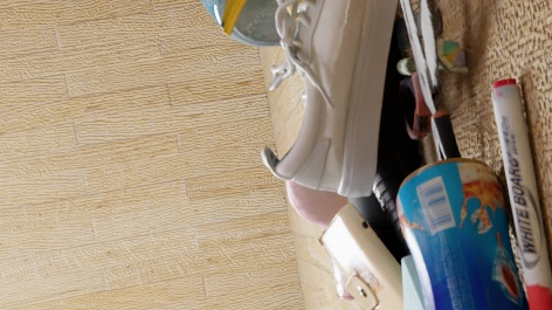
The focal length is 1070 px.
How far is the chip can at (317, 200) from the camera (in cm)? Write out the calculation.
Edge pixels: (306, 88), (343, 298)
Real size across the line of sight ≈ 21.9 cm
Size in the image = √((343 − 306)² + (298 − 88)²) = 213 px
Distance = focal length × real size / size in the image = 1070 × 21.9 / 213 = 110.0 cm
